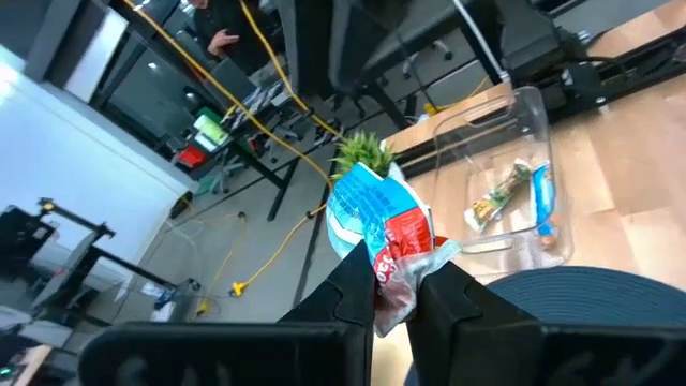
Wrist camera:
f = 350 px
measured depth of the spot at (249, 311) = 2.53 m
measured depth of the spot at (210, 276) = 3.37 m
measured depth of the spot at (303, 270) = 2.37 m
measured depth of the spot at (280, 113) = 2.26 m
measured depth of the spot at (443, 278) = 0.08 m
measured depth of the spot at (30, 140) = 3.84 m
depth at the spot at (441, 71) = 2.78 m
